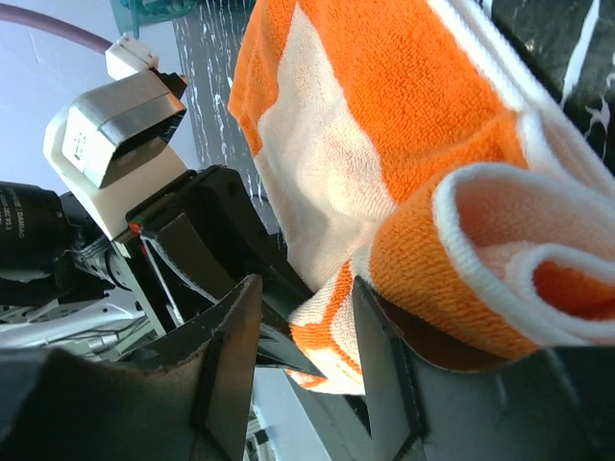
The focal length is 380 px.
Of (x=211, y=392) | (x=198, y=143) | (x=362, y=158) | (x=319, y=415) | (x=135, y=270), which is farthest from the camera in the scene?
(x=198, y=143)

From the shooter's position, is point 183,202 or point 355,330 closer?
point 355,330

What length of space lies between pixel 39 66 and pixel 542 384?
0.784 meters

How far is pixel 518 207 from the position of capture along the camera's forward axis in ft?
0.311

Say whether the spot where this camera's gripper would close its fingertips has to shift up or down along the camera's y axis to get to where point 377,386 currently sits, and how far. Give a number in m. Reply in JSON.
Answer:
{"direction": "down", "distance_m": 0.022}

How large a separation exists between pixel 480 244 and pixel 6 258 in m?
0.225

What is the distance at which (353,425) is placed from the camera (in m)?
0.313

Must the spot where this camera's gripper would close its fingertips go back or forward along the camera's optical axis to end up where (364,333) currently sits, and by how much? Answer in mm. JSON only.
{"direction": "back", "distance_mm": 28}

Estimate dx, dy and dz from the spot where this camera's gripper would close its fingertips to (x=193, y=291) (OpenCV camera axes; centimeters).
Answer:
(-6.1, 1.1, 5.2)

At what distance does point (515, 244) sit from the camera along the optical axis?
95 mm

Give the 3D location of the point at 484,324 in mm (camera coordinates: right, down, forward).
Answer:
(42, 22, 92)

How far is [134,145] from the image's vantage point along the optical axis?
0.517ft

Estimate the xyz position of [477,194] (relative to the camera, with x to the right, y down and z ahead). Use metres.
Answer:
(0.042, -0.010, 0.095)

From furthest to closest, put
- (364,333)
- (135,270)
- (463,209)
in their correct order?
(135,270)
(364,333)
(463,209)

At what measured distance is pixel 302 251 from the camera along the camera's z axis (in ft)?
0.720

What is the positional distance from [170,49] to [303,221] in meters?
0.595

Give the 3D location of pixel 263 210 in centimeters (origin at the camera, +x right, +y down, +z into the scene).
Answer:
(-5.0, -2.5, 39.8)

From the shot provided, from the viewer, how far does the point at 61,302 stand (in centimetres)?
26.3

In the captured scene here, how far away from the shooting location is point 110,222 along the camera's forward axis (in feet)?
0.574

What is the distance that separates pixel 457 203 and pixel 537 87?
1.62 inches

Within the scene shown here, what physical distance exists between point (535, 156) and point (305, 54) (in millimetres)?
122

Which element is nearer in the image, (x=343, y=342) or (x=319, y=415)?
(x=343, y=342)

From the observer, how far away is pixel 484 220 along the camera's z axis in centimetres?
9.6

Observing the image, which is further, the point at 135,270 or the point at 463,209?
the point at 135,270

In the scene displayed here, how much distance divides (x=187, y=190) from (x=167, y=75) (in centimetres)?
5.6

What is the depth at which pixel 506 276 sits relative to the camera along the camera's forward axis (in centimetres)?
9.0

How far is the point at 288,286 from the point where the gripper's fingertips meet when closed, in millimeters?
65
